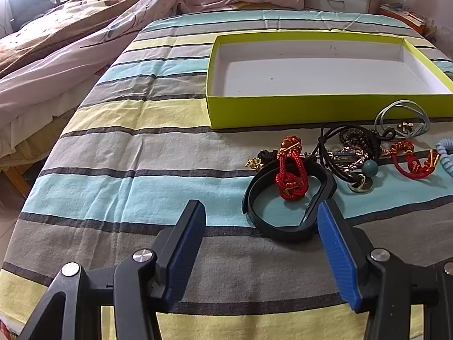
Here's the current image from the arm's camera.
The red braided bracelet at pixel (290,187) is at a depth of 172 millimetres.
